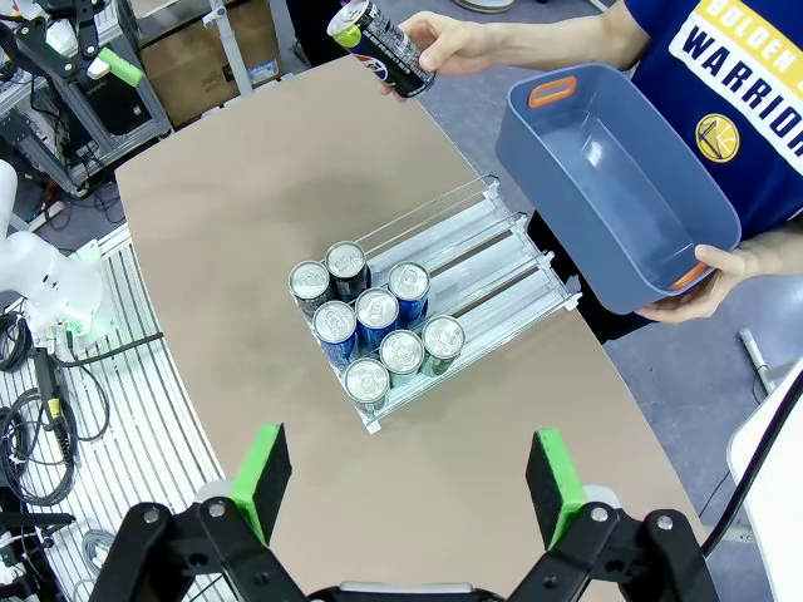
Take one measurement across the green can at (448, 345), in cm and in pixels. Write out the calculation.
Real size ≈ 4.5 cm
Edge pixels: (424, 345), (463, 346)
Size in pixels = sqrt((463 - 424)^2 + (346 - 345)^2) = 39 px
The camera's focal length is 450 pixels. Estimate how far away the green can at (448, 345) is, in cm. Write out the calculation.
Distance = focal length * real size / size in pixels = 450 * 4.5 / 39 = 51.9 cm
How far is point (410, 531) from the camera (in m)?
0.582
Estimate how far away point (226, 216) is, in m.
0.726
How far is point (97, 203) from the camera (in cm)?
170.2
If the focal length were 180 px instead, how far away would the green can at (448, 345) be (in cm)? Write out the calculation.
Distance = focal length * real size / size in pixels = 180 * 4.5 / 39 = 20.8 cm
